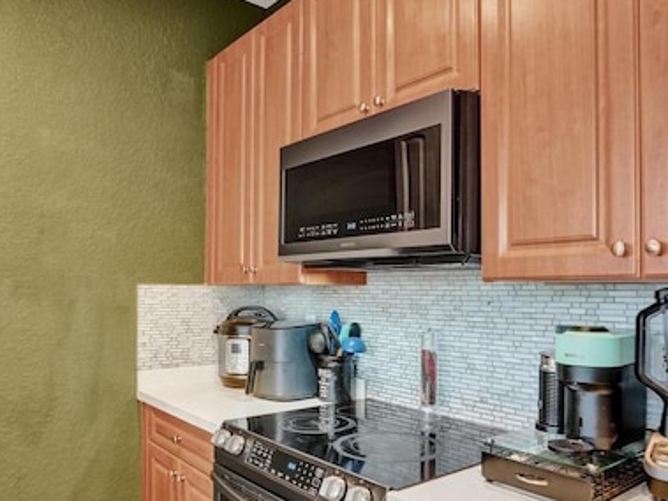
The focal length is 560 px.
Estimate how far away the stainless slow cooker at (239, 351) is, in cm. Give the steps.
Edge pixels: (260, 305), (222, 385)
Physical size: about 36.3 cm
Apparent size = sqrt((260 - 222)^2 + (385 - 305)^2) = 89 px
Depth = focal length * physical size / apparent size = 560 * 36.3 / 89 = 228.4 cm
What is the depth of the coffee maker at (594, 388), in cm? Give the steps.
Edge pixels: (601, 327), (601, 451)
Physical size: about 28.5 cm
Apparent size = 451 - 327 = 124 px
Depth = focal length * physical size / apparent size = 560 * 28.5 / 124 = 128.7 cm
